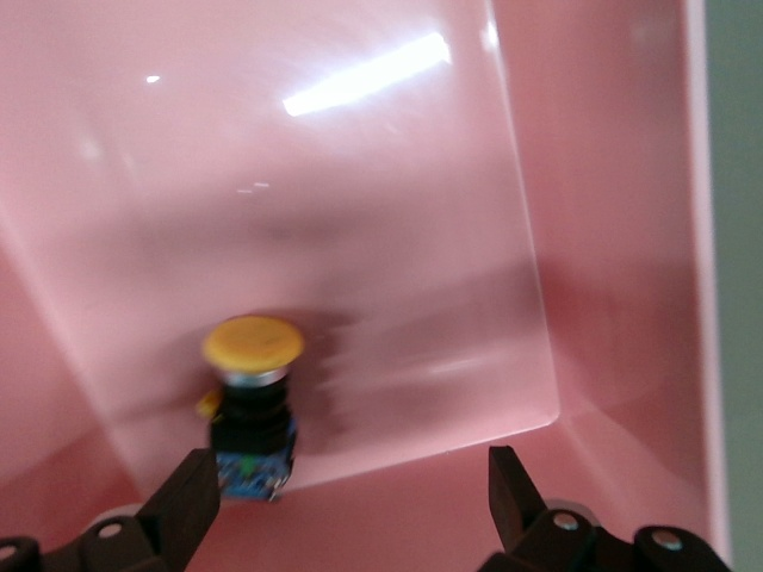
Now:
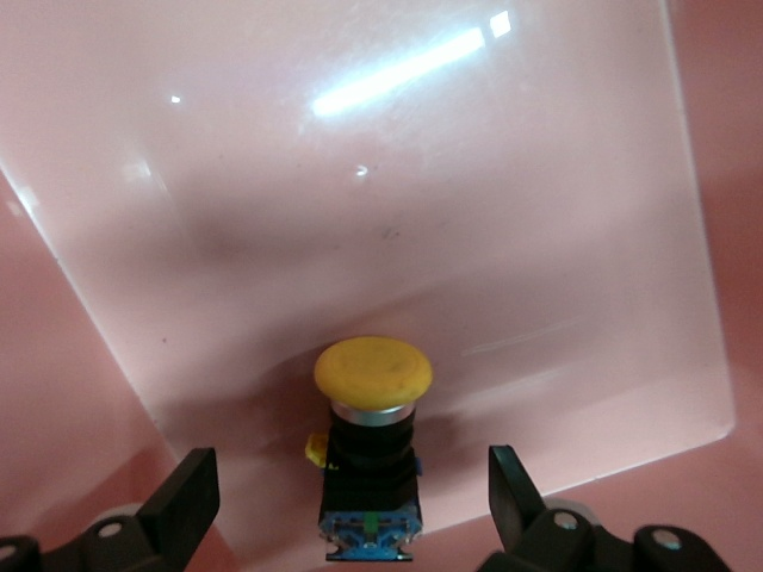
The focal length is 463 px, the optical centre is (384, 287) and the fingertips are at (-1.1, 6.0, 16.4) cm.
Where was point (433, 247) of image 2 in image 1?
[313, 248]
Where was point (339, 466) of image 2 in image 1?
[224, 417]
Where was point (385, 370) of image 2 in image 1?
[262, 342]
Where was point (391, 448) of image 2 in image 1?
[265, 406]
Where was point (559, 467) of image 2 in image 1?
[419, 440]
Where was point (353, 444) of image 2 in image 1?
[233, 400]
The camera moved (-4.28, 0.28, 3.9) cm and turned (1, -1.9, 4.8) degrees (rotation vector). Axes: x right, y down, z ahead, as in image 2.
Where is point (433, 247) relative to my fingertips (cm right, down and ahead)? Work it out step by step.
Match in image 1: (313, 248)
Lens distortion: small
Without the rotation = (313, 248) rotated by (-1, 1.9, -4.8) degrees = (326, 262)
Parallax in x = 326 - 433 = -107 px
Pixels from centre = 326 - 384 = -58 px
Depth = (focal length · move right - pixels from centre · move ahead) / parallax = (463 · (-4.28) - (-58) · 3.9) / (-107) = (-1981.64 - (-226.2)) / (-107) = -1755.44 / (-107) = 16.4 cm
Right of the camera = (x - centre x) · depth / focal length = (433 - 384) · 16.4 / 463 = 1.7 cm
Down from the camera = (y - centre y) · depth / focal length = (247 - 287) · 16.4 / 463 = -1.4 cm
Offset = (right, down, depth) - fingertips = (1.7, -1.4, 16.4) - (-1.1, 6.0, 16.4) = (2.8, -7.4, 0.0) cm
Would the fingertips close on that exact spot? no
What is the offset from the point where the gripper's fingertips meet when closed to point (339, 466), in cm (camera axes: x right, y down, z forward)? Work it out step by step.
Match in image 1: (224, 417)
Lens distortion: small
Without the rotation = (224, 417) rotated by (-1, 1.9, -4.8) degrees = (252, 437)
Parallax in x = 252 - 339 = -87 px
Pixels from centre = 252 - 384 = -132 px
Depth = (focal length · move right - pixels from centre · move ahead) / parallax = (463 · (-4.28) - (-132) · 3.9) / (-87) = (-1981.64 - (-514.8)) / (-87) = -1466.84 / (-87) = 16.9 cm
Right of the camera = (x - centre x) · depth / focal length = (339 - 384) · 16.9 / 463 = -1.6 cm
Down from the camera = (y - centre y) · depth / focal length = (466 - 287) · 16.9 / 463 = 6.5 cm
Offset = (right, down, depth) - fingertips = (-1.6, 6.5, 16.9) - (-1.1, 6.0, 16.4) = (-0.5, 0.5, 0.5) cm
Would the fingertips close on that exact spot? yes
